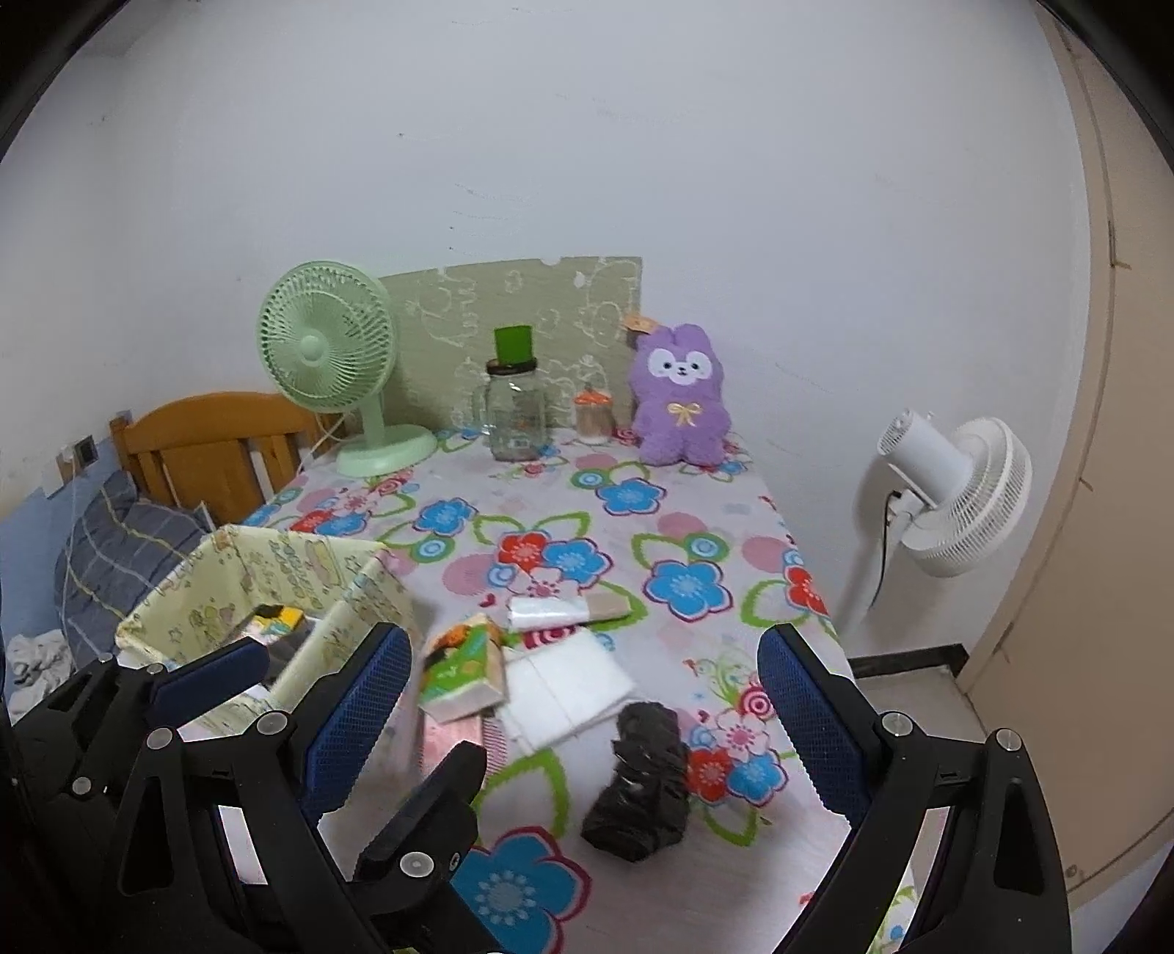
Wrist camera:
Can you see whether the flowered cloth or the white fan is farther from the camera? Answer: The white fan is further.
In this image, is the purple plush toy narrower than 2.6 inches? Reply YES or NO. Answer: NO.
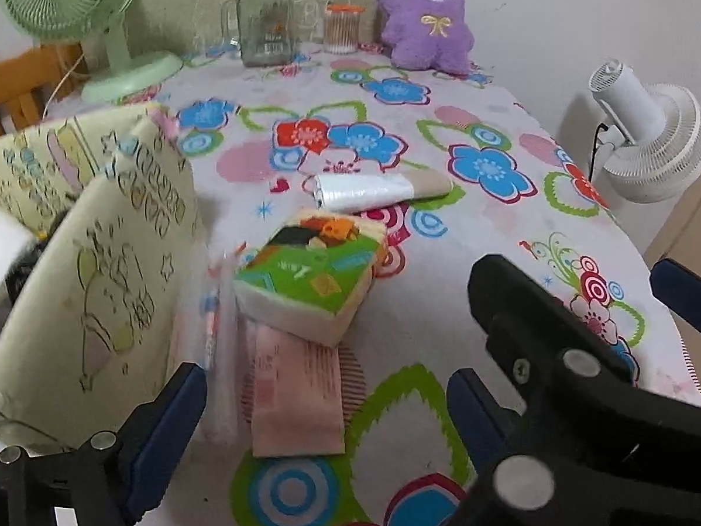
In this image, is the pink paper packet narrower than 0.75 inches? Reply YES or NO. Answer: NO.
